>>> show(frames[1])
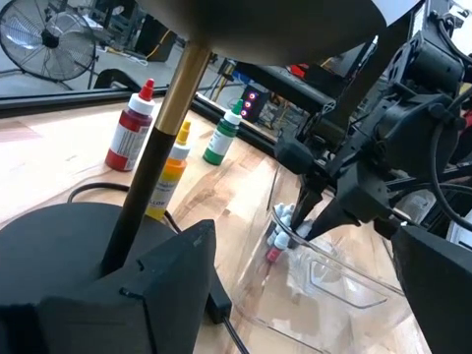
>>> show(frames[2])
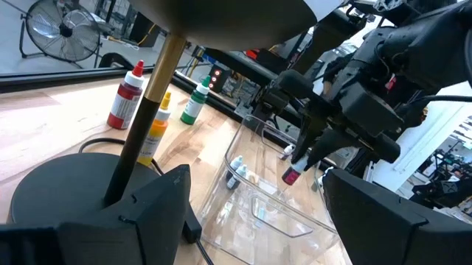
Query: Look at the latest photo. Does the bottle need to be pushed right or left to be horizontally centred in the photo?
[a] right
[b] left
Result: [a]
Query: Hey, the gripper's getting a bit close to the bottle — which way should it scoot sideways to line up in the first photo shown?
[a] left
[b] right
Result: [a]
